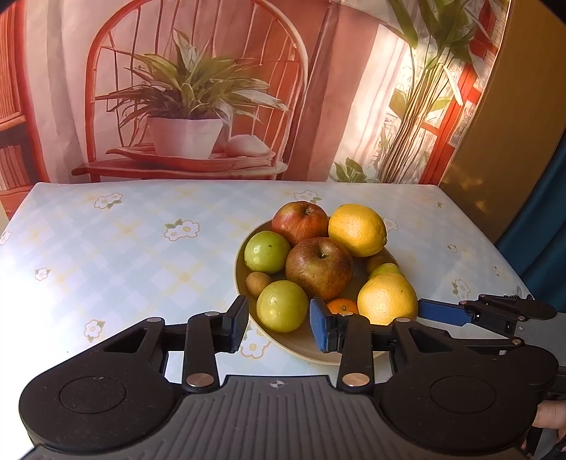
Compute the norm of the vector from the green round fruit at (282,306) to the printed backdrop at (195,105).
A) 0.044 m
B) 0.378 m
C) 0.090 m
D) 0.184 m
B

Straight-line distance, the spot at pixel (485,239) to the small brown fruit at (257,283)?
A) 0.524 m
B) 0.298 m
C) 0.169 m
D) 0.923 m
A

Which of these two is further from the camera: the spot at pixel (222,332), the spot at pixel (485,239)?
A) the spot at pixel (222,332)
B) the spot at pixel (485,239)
B

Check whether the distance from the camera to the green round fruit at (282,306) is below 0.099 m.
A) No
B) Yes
A

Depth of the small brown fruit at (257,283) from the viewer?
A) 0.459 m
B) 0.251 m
B

